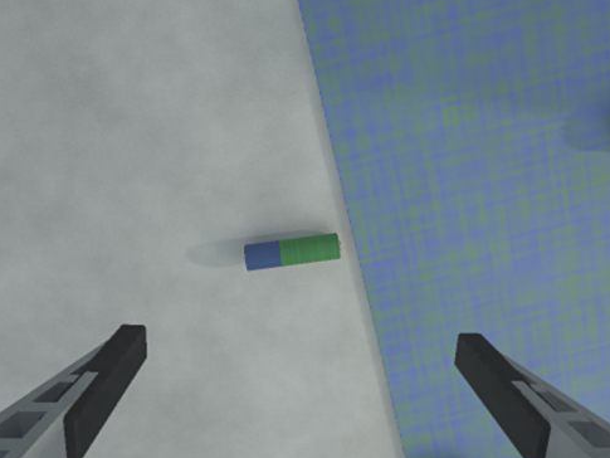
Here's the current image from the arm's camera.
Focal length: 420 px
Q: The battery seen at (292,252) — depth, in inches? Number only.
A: 8.5
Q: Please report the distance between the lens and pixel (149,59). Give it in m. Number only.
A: 0.206
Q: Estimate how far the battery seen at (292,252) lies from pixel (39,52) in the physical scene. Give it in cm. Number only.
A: 15.9
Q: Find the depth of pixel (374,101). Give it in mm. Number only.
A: 213
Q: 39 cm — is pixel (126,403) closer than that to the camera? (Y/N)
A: Y.
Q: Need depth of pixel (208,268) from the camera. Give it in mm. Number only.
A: 230
